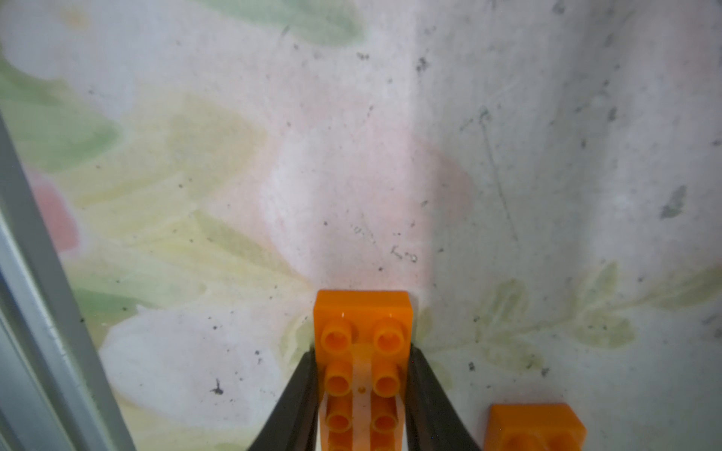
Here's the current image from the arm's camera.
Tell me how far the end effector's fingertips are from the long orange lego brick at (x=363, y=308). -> ~28 mm
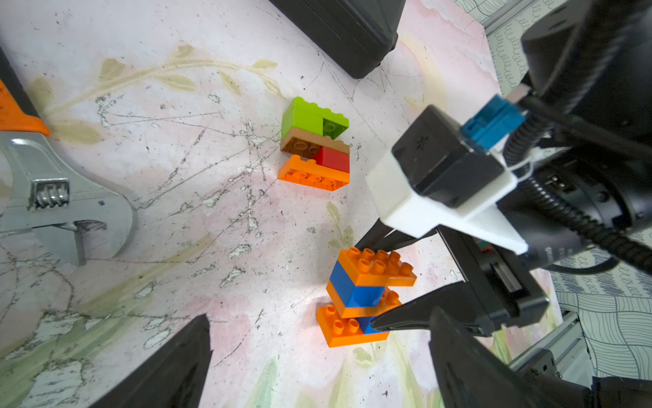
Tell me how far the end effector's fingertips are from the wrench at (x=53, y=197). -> ~168 mm
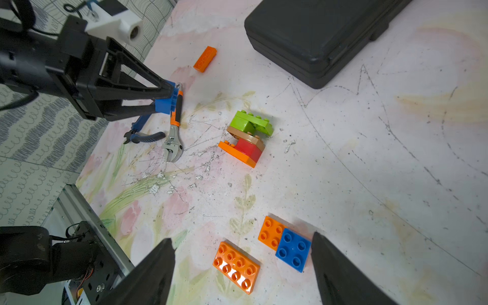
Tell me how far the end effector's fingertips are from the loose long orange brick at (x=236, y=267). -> ~168 mm
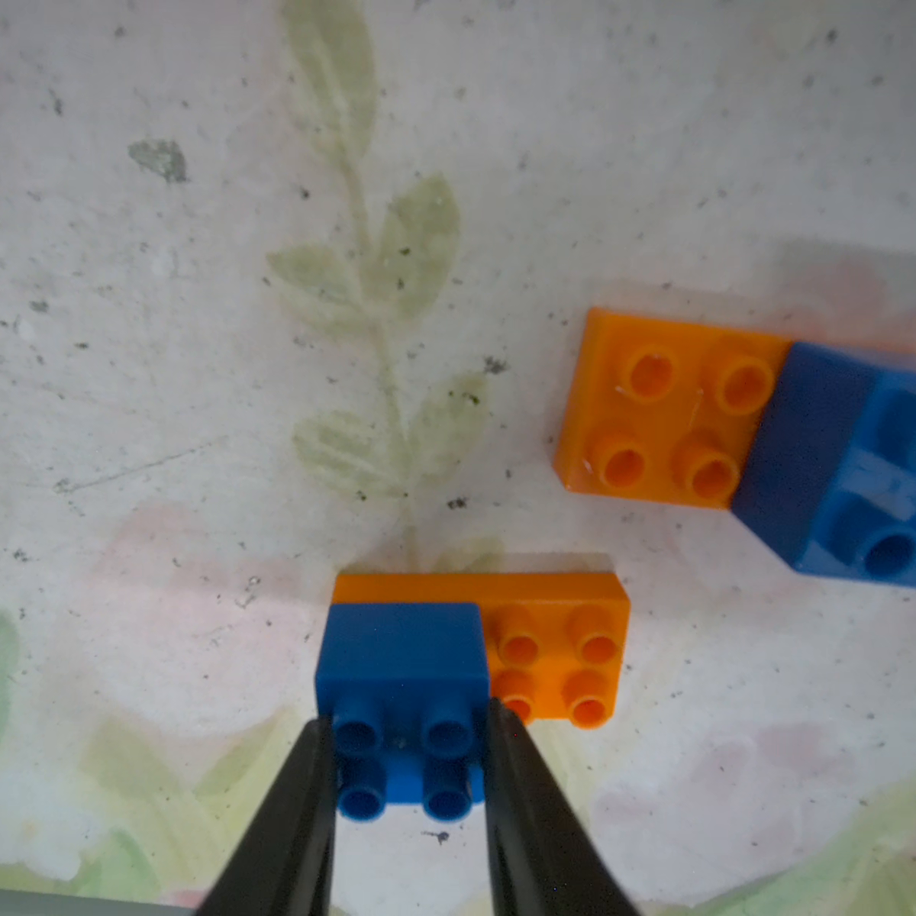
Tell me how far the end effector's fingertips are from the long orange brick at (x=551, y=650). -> ~36 mm
